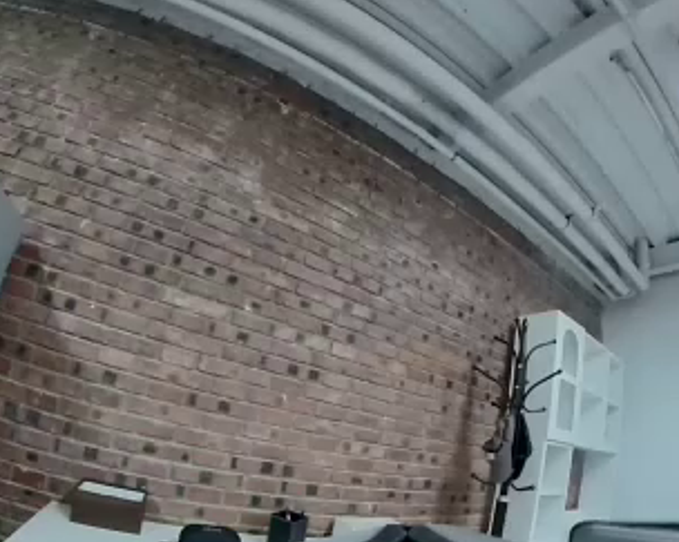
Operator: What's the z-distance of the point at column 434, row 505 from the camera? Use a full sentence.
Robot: The point at column 434, row 505 has a depth from the camera of 120.6 cm.
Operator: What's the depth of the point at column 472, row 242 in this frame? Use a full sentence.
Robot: The point at column 472, row 242 sits 177.1 cm from the camera.
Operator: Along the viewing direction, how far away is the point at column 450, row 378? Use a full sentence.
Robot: The point at column 450, row 378 sits 144.7 cm from the camera.
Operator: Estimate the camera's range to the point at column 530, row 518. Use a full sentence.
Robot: The camera sees the point at column 530, row 518 at a depth of 103.4 cm.
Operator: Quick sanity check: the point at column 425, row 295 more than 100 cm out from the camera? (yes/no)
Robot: Yes.
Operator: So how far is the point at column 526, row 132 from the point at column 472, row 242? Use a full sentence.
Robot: Measured in 3D, the distance from the point at column 526, row 132 to the point at column 472, row 242 is 71.7 cm.
